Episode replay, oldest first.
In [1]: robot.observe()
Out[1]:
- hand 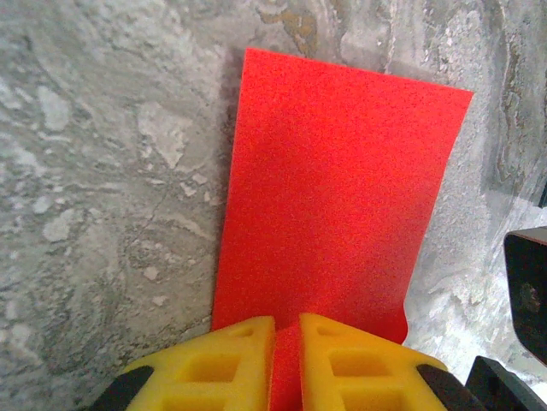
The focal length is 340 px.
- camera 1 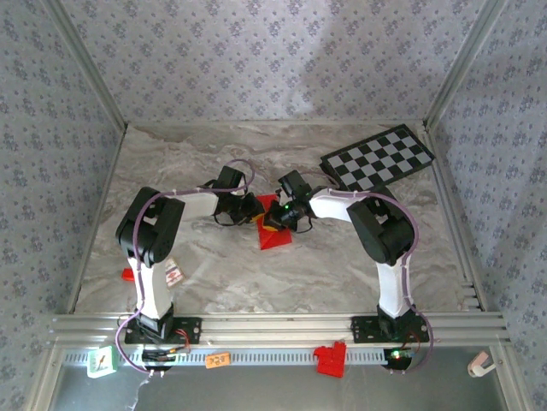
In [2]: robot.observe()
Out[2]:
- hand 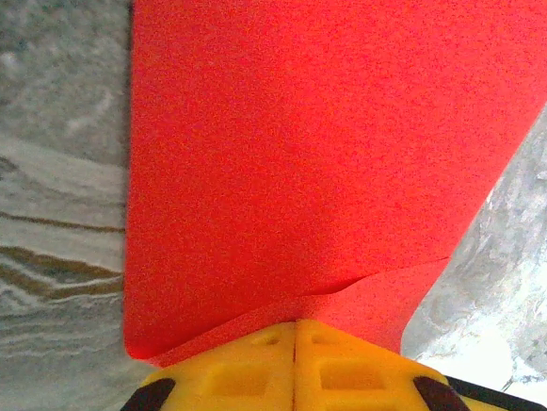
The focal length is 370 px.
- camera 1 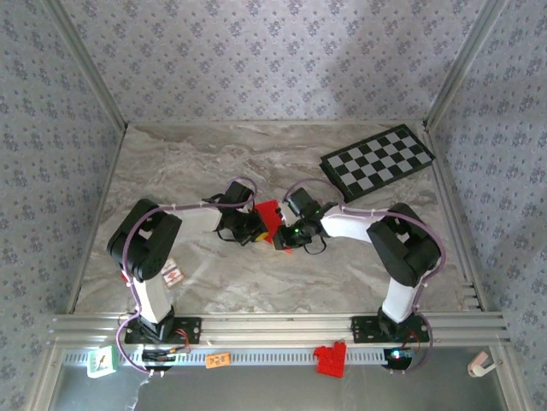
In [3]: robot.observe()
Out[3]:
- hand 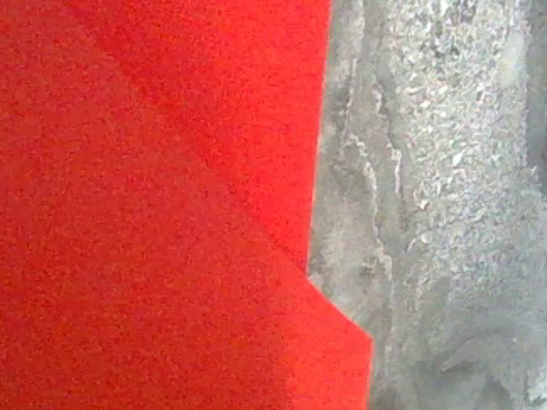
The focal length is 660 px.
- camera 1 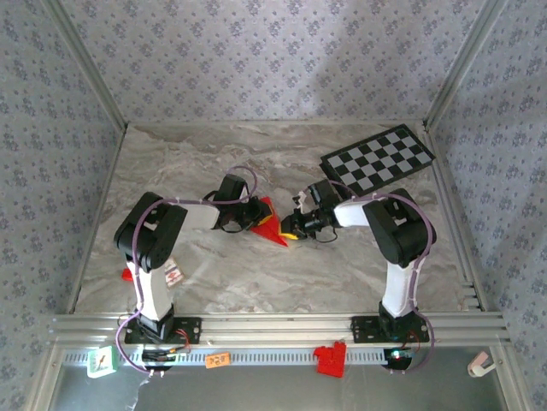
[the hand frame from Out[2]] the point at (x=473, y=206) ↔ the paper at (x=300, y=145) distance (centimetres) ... 8
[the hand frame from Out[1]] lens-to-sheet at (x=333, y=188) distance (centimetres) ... 9
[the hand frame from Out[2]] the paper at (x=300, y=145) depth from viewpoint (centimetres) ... 6
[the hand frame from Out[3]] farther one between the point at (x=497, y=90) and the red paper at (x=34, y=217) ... point at (x=497, y=90)
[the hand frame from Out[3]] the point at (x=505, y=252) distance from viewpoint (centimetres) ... 17
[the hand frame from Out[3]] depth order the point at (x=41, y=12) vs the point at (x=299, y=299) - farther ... point at (x=299, y=299)
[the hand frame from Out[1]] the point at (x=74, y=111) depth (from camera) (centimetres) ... 5
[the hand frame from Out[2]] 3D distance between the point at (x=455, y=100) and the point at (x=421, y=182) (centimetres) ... 2
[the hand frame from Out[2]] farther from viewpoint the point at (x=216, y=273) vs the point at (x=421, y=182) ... point at (x=421, y=182)
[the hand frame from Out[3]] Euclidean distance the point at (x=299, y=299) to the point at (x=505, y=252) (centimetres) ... 10
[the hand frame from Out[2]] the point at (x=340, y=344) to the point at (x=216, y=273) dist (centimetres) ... 3
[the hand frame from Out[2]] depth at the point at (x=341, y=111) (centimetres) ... 6
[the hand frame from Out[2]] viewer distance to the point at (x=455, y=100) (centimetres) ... 8
